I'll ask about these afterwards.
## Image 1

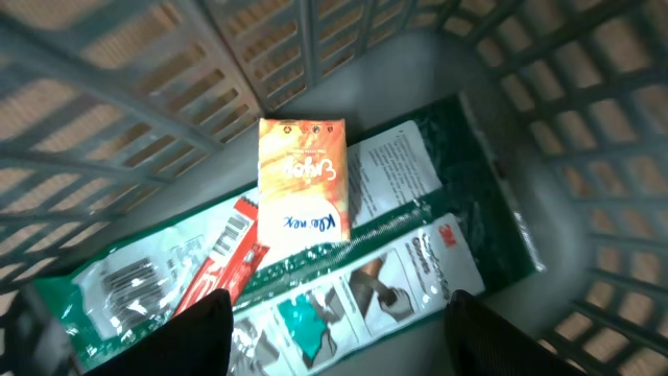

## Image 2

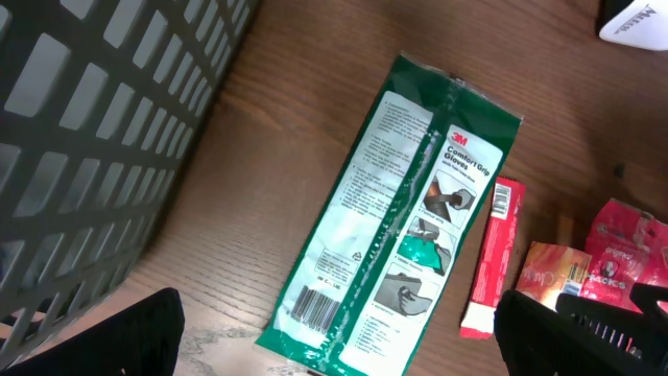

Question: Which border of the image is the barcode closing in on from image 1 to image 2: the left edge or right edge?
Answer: right edge

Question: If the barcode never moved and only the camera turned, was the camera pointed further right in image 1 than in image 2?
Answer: yes

